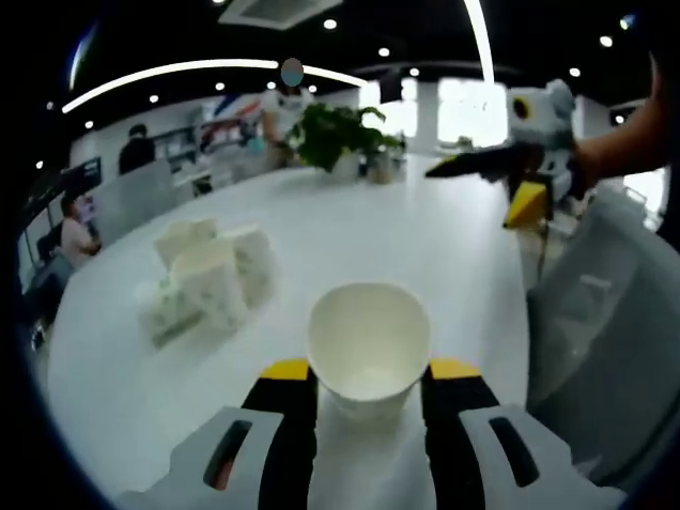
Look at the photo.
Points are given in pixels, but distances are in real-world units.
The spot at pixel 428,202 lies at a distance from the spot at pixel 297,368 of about 0.55 m.
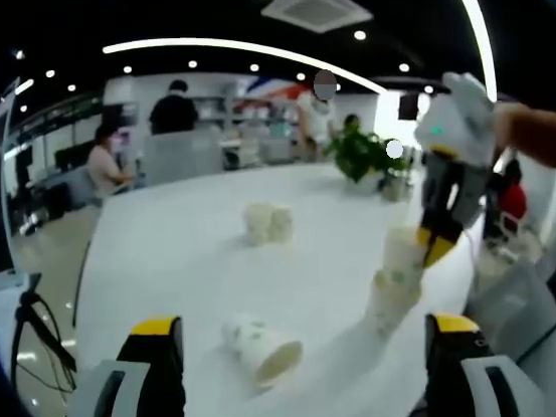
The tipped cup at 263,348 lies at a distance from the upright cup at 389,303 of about 0.16 m.
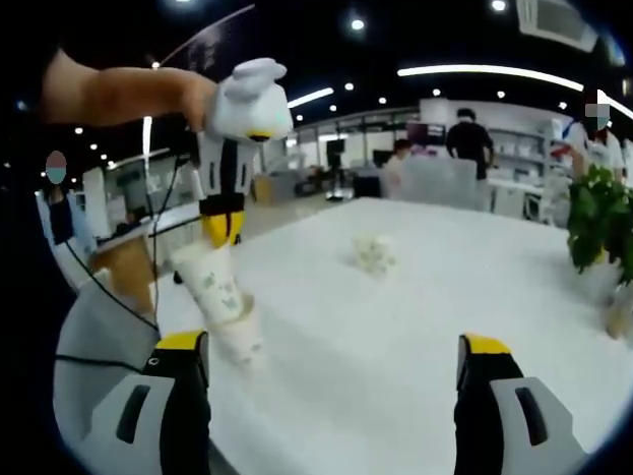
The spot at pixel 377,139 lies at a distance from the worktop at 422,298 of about 5.85 m.
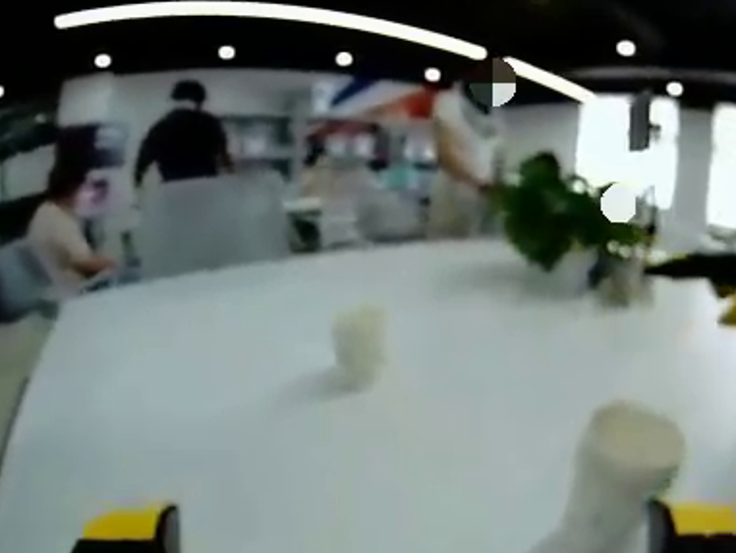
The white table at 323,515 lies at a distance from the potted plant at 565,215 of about 0.73 m.
